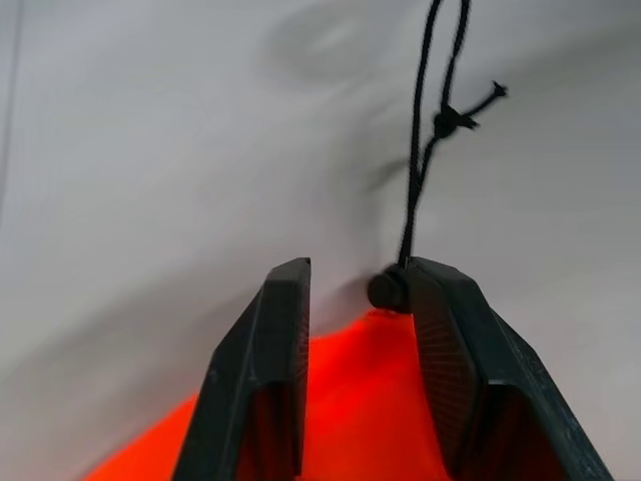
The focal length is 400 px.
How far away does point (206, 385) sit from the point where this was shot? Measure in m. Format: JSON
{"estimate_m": 0.064}
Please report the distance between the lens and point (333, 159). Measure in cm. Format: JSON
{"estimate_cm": 14.8}
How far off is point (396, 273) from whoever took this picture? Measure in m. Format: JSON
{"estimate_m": 0.124}
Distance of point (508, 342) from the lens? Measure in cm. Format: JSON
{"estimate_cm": 6.6}
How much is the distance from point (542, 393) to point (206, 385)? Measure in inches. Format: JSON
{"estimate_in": 2.1}
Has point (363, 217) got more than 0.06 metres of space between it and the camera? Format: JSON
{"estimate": true}
